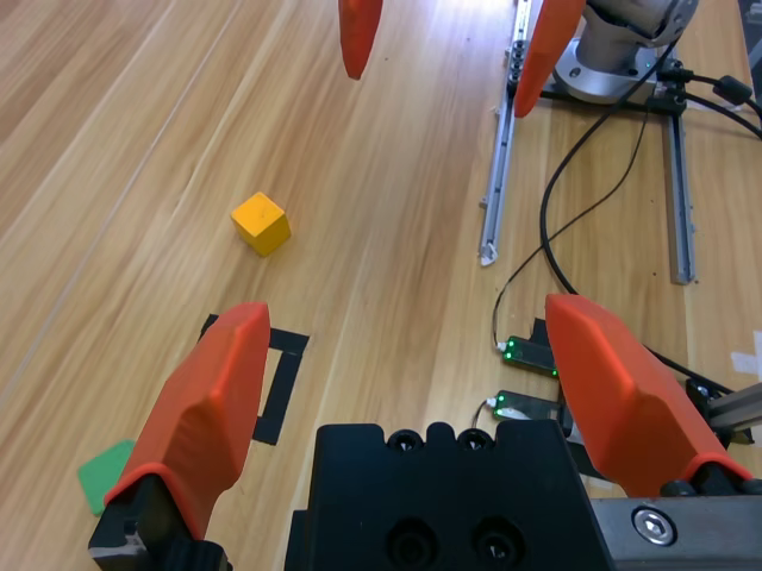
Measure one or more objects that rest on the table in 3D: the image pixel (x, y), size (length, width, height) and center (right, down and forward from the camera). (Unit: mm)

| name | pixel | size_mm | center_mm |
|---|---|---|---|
| orange cube | [260, 221] | [44, 41, 41] | [-120, -58, 473] |

